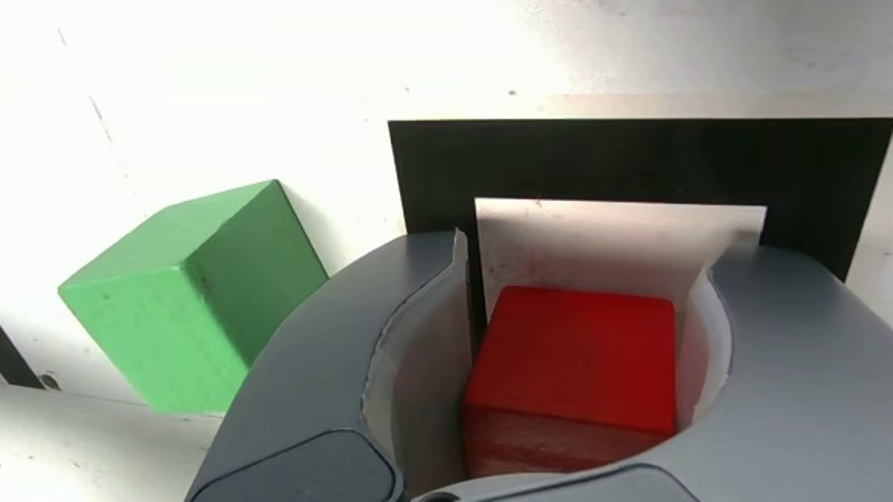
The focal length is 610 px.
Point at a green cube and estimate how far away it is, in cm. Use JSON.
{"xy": [196, 294], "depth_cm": 12.3}
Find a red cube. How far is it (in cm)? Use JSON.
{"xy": [580, 371], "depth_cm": 12.3}
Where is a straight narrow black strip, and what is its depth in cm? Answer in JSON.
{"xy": [3, 340], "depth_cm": 22.8}
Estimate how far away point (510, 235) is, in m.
0.142
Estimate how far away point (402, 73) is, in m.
0.126
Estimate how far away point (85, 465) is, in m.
0.274
